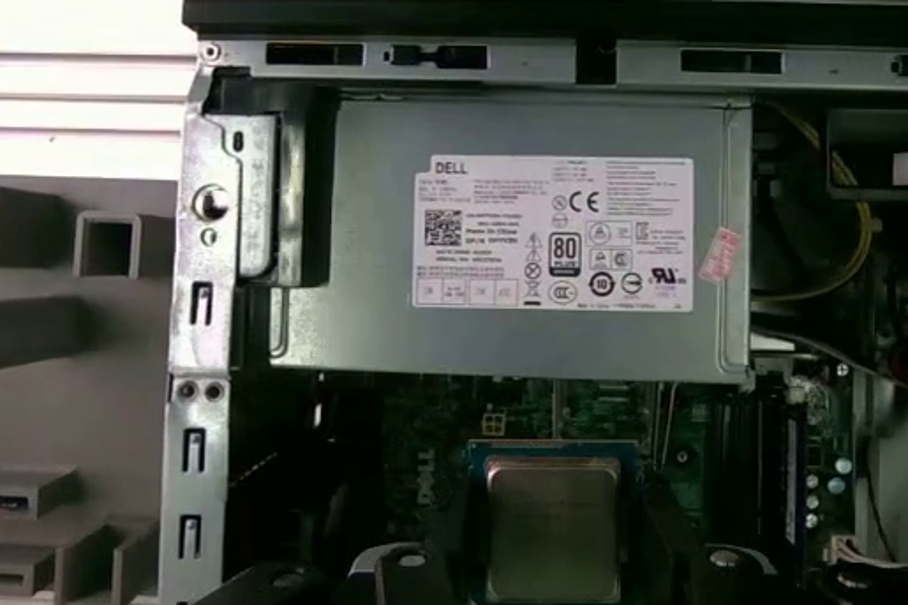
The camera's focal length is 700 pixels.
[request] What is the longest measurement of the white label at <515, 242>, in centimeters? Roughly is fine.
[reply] Maybe 8 centimeters.
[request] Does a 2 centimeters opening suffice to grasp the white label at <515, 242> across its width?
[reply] no
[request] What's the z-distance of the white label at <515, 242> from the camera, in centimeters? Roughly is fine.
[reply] Maybe 19 centimeters.
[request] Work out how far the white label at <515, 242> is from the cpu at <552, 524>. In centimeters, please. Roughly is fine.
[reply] About 8 centimeters, straight-line.
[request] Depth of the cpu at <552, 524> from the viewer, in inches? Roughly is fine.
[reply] Its depth is about 6 inches.
